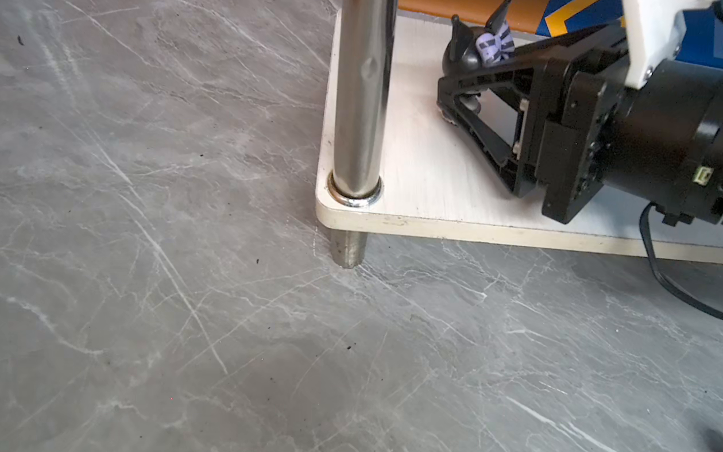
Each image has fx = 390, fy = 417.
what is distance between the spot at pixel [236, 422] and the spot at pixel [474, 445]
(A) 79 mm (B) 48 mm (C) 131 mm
C
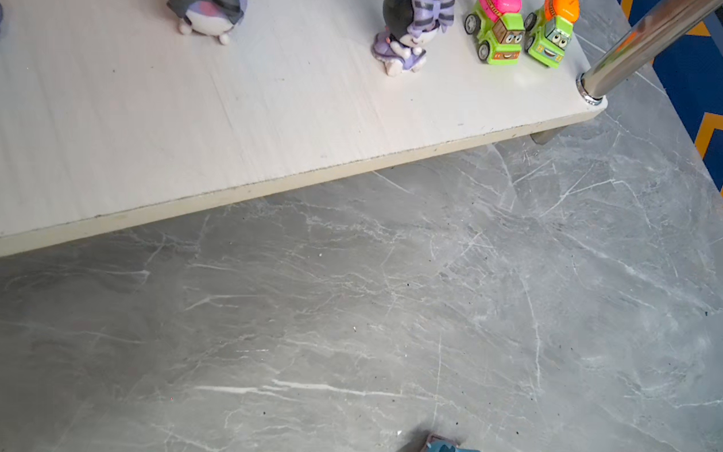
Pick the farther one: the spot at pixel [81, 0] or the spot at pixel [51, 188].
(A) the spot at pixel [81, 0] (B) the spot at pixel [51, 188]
A
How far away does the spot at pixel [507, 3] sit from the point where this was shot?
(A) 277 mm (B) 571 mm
A
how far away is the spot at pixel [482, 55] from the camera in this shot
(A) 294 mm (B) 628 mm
A
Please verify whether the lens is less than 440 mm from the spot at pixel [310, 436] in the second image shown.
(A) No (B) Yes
B
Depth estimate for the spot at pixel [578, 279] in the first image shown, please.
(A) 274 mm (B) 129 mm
A
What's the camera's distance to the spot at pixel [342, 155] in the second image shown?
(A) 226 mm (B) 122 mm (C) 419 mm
A
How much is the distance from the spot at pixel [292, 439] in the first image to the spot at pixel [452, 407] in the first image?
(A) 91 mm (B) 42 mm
A
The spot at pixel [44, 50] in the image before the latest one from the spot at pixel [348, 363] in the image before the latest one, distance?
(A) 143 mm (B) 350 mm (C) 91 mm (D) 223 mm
B
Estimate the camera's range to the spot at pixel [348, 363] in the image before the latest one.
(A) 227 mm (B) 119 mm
A
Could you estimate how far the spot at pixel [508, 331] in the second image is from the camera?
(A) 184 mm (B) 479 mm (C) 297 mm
C
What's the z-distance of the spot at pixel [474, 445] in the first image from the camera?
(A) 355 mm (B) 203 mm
B
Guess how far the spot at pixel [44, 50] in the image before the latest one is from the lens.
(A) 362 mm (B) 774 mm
A
